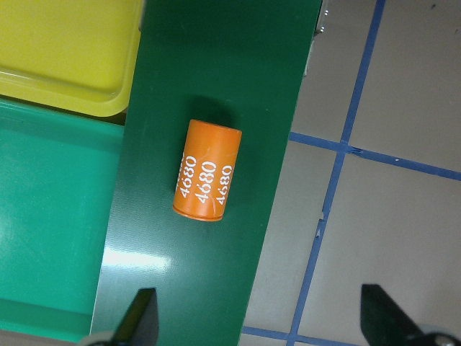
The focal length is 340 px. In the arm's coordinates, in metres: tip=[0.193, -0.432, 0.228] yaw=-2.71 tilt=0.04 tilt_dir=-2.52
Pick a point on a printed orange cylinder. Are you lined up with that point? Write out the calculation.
Printed orange cylinder: at (212, 145)
Spot straight below the gripper: (237, 216)
Offset right in the picture ≈ -0.022 m
Offset up in the picture ≈ 0.069 m
Picture right, in the arm's axes = (cos(yaw), sin(yaw)) = (cos(-2.71), sin(-2.71)) = (-0.908, -0.418)
Picture up, in the arm's axes = (-sin(yaw), cos(yaw)) = (0.418, -0.908)
Move = offset right · picture right + offset up · picture up = -0.022 · (-0.908, -0.418) + 0.069 · (0.418, -0.908) = (0.049, -0.053) m
Target = tip + move = (0.193, -0.432) + (0.049, -0.053) = (0.242, -0.485) m
Length of the move = √(0.049² + (-0.053)²) = 0.072 m
Lined up (within 0.02 m)? 0.072 ≥ 0.02, so no
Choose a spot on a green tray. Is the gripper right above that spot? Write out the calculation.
Green tray: at (60, 158)
Spot straight below the gripper: (237, 216)
Offset right in the picture ≈ -0.192 m
Offset up in the picture ≈ 0.056 m
Picture right, in the arm's axes = (cos(yaw), sin(yaw)) = (cos(-2.71), sin(-2.71)) = (-0.908, -0.418)
Picture up, in the arm's axes = (-sin(yaw), cos(yaw)) = (0.418, -0.908)
Move = offset right · picture right + offset up · picture up = -0.192 · (-0.908, -0.418) + 0.056 · (0.418, -0.908) = (0.198, 0.029) m
Target = tip + move = (0.193, -0.432) + (0.198, 0.029) = (0.391, -0.403) m
Length of the move = √(0.198² + 0.029²) = 0.200 m
Lined up (within 0.02 m)? 0.200 ≥ 0.02, so no
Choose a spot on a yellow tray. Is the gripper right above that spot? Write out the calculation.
Yellow tray: at (69, 50)
Spot straight below the gripper: (237, 216)
Offset right in the picture ≈ -0.172 m
Offset up in the picture ≈ 0.171 m
Picture right, in the arm's axes = (cos(yaw), sin(yaw)) = (cos(-2.71), sin(-2.71)) = (-0.908, -0.418)
Picture up, in the arm's axes = (-sin(yaw), cos(yaw)) = (0.418, -0.908)
Move = offset right · picture right + offset up · picture up = -0.172 · (-0.908, -0.418) + 0.171 · (0.418, -0.908) = (0.228, -0.083) m
Target = tip + move = (0.193, -0.432) + (0.228, -0.083) = (0.421, -0.515) m
Length of the move = √(0.228² + (-0.083)²) = 0.243 m
Lined up (within 0.02 m)? 0.243 ≥ 0.02, so no
